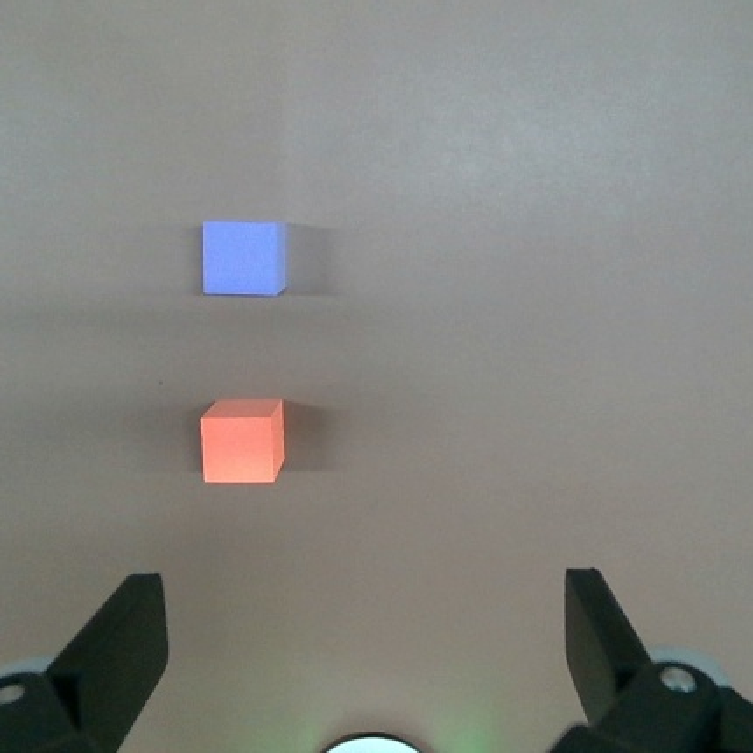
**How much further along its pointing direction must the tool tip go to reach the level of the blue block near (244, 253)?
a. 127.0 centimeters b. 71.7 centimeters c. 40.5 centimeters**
c. 40.5 centimeters

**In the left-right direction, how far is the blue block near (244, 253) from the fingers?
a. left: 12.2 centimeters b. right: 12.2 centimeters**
a. left: 12.2 centimeters

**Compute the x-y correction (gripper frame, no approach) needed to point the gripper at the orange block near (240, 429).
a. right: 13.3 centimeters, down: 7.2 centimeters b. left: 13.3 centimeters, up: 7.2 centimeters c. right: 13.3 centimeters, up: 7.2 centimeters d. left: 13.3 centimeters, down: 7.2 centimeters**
d. left: 13.3 centimeters, down: 7.2 centimeters

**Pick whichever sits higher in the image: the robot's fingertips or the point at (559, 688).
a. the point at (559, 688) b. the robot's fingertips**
b. the robot's fingertips

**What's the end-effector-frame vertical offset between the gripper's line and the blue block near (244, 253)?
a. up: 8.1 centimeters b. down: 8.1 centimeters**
a. up: 8.1 centimeters

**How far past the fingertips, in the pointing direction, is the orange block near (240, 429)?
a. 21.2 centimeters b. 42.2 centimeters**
b. 42.2 centimeters

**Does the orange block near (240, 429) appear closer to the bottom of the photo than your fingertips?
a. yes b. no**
b. no

